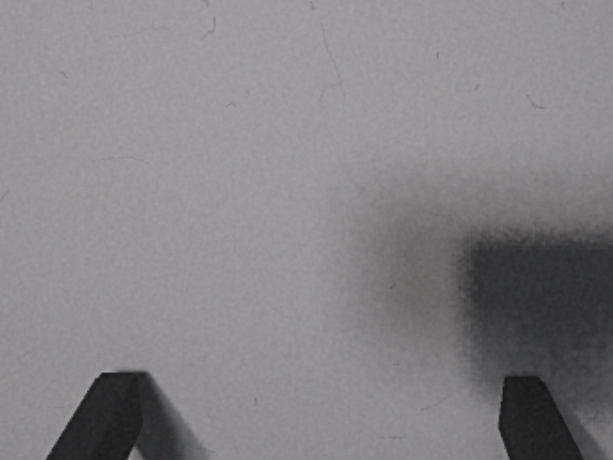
Seen from the camera, point (125,63) lies at a depth of 12.5 cm.
Between point (24,81) and point (531,123), the distance is 10.3 cm.
The photo places point (531,123) at a depth of 12.4 cm.
Point (408,6) lies at roughly 11.8 cm from the camera.
The estimated distance from point (125,63) to point (408,6) is 5.7 cm.
Relative to the camera, point (578,161) sits at a depth of 12.6 cm.
